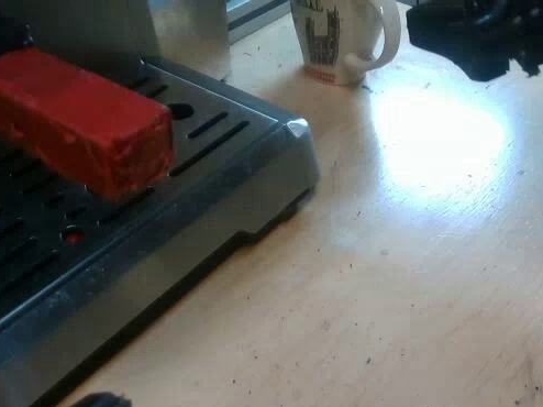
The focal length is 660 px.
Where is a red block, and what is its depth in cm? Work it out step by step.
Pixel: (101, 134)
Edges: (55, 169), (97, 74)
Size in the image = √((97 − 55)² + (169 − 74)²) = 104 px
Physical size ≈ 2.5 cm
Depth = focal length × physical size ÷ size in the image = 660 × 2.5 ÷ 104 = 15.9 cm
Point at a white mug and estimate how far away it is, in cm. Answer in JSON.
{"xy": [338, 32], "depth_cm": 49.9}
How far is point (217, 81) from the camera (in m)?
0.42
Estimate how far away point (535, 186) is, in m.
0.46
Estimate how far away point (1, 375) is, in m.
0.27
